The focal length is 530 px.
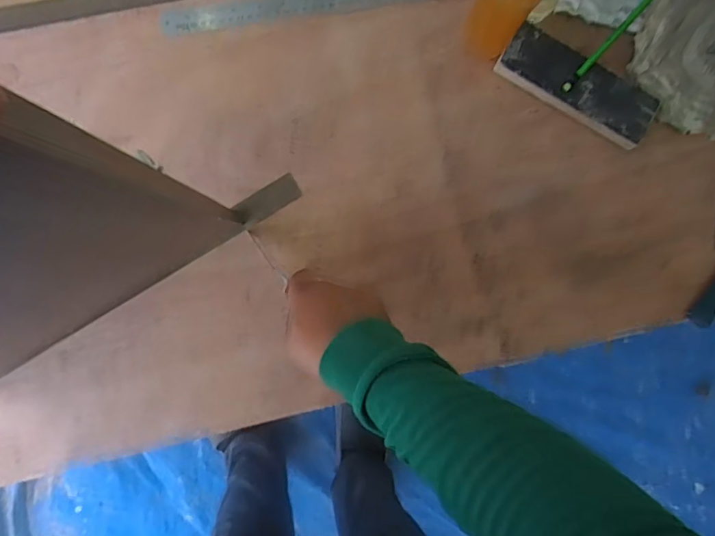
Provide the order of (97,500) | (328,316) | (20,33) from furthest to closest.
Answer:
(97,500) → (20,33) → (328,316)

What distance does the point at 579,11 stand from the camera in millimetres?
580

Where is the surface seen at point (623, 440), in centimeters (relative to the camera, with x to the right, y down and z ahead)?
(62.9, 40.8, 124.9)

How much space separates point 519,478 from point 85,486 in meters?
1.170

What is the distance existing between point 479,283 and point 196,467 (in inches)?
35.15

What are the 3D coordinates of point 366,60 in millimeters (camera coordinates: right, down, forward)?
(10, -222, 566)

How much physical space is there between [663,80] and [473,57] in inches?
8.27

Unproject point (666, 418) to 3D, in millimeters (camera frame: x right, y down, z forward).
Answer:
(744, 363, 1271)

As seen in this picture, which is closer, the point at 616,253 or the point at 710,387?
the point at 616,253

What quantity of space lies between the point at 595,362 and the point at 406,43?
97.8cm

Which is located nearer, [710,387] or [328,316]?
[328,316]

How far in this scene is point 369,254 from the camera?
0.572 metres

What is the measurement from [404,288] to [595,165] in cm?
25.3

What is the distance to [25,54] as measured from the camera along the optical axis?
0.554 m

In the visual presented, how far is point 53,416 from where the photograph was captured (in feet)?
1.815

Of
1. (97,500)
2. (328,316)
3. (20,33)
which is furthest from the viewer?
(97,500)

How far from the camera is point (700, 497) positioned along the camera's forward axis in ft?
4.167

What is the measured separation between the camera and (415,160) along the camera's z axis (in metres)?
0.576

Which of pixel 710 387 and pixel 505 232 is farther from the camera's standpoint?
pixel 710 387

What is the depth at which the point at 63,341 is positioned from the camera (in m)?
0.551

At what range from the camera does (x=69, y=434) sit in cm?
55.7

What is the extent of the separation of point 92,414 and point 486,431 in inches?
16.65

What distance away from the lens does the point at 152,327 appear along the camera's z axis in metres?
0.558
